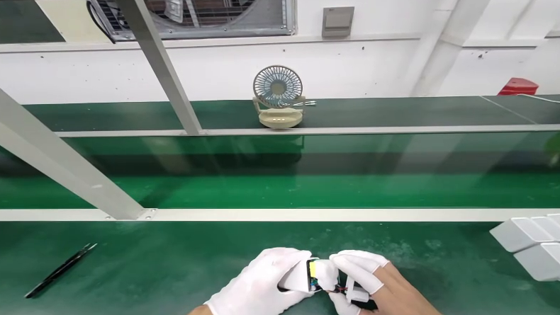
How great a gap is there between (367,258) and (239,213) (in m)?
0.250

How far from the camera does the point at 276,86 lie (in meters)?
0.751

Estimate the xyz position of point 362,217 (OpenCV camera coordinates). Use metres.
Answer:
(0.148, 0.139, 0.371)

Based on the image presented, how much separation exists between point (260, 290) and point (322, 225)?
20.9cm

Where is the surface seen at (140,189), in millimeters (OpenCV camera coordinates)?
(-340, 104, 549)

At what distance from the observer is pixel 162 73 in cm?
65.6

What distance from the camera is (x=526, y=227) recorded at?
324 millimetres

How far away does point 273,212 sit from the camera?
391 millimetres

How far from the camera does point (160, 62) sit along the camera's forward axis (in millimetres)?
643

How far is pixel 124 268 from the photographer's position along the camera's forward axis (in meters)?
0.340

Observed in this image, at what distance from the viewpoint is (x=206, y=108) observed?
3.644 feet

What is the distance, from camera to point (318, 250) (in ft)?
1.135

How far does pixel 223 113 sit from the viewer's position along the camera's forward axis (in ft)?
3.691

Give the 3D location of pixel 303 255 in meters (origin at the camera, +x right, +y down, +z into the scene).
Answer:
(0.033, 0.177, 0.275)
